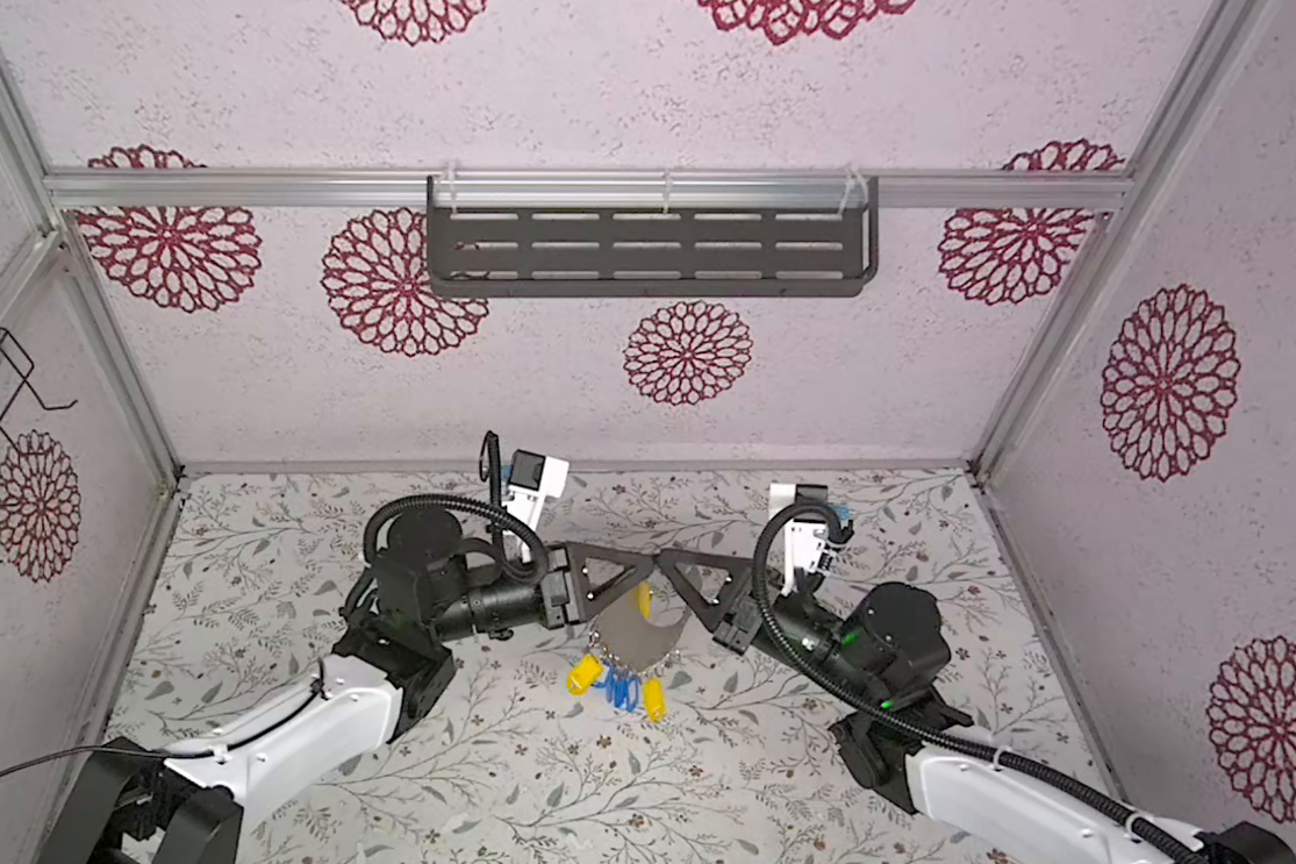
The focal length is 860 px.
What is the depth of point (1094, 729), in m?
1.032
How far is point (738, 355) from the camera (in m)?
1.153
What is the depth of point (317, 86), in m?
0.880
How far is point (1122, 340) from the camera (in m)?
1.012
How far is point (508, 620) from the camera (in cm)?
70.4
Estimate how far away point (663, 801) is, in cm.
92.6
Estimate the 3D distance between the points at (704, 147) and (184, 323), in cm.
66.5
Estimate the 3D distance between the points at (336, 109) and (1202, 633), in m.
1.049
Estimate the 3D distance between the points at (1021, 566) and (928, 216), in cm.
50.0
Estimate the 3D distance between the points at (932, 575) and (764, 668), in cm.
28.0
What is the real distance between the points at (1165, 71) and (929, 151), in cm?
22.2
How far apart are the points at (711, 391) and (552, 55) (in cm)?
48.9
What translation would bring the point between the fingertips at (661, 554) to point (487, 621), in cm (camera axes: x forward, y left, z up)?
-4.8, 14.8, -5.4
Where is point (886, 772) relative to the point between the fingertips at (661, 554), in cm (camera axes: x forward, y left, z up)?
-10.2, -15.3, -16.2
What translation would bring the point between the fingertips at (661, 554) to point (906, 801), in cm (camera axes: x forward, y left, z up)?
-11.3, -16.3, -18.1
